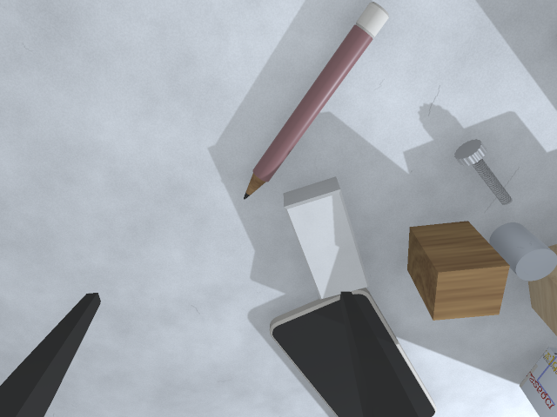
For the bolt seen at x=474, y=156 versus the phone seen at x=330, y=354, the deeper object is the phone.
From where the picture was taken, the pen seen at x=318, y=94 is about 173 millimeters away.
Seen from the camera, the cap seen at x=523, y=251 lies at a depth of 198 millimeters.
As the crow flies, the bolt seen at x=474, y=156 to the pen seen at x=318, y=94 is 87 millimeters.
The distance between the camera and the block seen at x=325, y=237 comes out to 201 millimeters.
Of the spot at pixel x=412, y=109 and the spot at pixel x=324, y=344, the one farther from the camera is the spot at pixel x=324, y=344.
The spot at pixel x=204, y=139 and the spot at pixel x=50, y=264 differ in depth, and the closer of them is the spot at pixel x=204, y=139.
